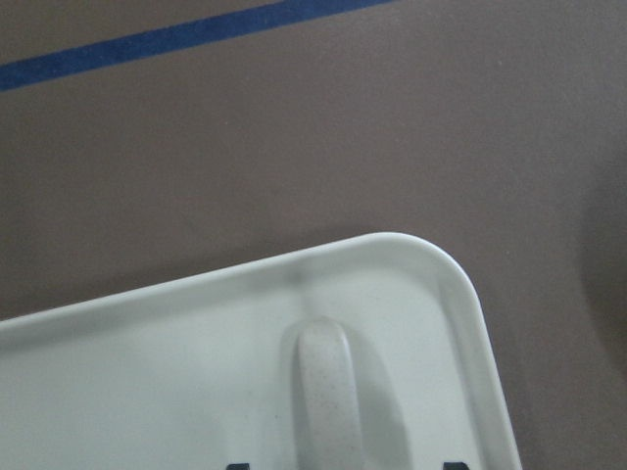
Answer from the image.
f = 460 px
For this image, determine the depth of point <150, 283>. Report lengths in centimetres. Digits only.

16.4

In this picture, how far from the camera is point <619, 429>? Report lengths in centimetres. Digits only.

17.6

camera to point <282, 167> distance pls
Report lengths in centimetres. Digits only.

17.2

